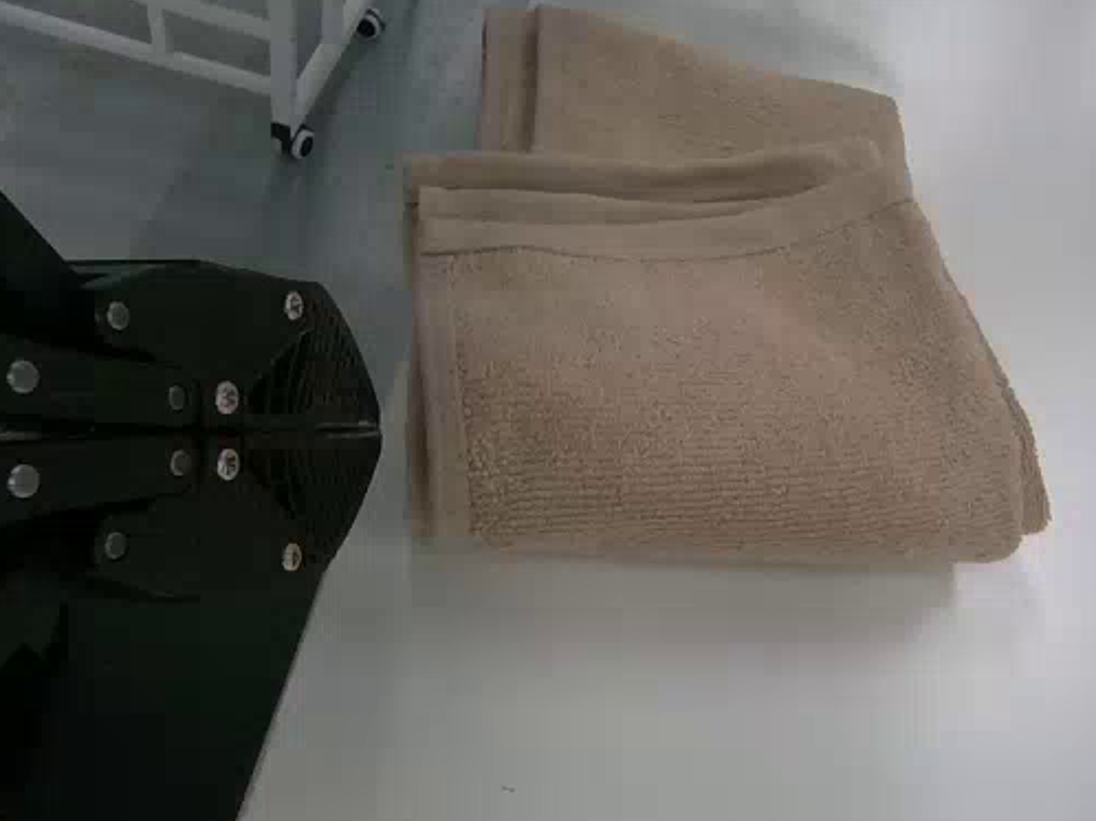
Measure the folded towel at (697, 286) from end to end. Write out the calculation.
Actual size ≈ 18.0 cm
Edge pixels: (412, 286), (956, 286)
Size in pixels = 956 − 412 = 544 px
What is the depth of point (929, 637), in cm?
26.1
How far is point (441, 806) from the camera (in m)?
0.193
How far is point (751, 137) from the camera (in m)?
0.350
